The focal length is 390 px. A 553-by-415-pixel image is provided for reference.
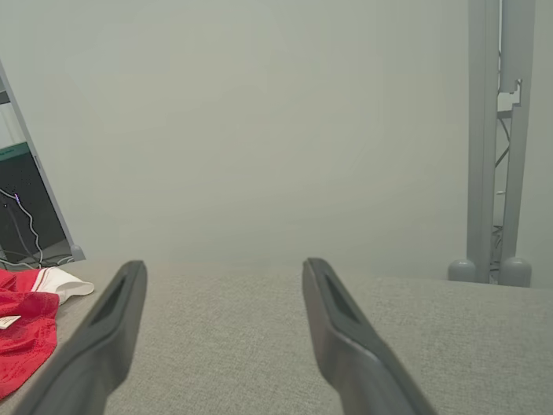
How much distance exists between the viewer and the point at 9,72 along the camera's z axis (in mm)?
887

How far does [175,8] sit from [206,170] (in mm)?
303

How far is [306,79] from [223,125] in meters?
0.18

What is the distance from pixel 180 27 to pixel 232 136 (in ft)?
0.70

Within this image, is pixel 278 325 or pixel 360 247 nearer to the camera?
pixel 278 325

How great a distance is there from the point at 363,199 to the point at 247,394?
460 mm

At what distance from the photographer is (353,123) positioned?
25.03 inches

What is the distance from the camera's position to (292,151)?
0.69 metres

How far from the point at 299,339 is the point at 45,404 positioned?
28.2 centimetres

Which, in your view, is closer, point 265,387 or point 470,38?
point 265,387

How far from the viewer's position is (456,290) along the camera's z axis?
391 millimetres

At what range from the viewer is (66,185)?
96.3 centimetres

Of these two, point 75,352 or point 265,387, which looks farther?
point 265,387

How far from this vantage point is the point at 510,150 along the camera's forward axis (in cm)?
58.5

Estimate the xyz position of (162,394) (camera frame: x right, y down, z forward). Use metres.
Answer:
(-0.084, 0.140, 0.280)

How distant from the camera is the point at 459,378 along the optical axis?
268 mm

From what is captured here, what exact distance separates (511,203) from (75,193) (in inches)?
36.69

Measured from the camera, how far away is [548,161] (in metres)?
0.57

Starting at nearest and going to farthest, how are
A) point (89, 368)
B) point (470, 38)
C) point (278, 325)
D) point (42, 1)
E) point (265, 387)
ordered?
point (89, 368)
point (265, 387)
point (278, 325)
point (470, 38)
point (42, 1)

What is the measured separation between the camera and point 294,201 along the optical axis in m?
0.73

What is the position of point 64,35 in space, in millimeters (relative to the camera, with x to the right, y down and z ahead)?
(-457, -373, 781)

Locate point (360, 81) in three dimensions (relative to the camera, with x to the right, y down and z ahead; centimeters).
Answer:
(12.5, -18.9, 60.8)

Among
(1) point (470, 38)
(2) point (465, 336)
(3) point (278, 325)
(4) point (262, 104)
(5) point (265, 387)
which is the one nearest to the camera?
(5) point (265, 387)
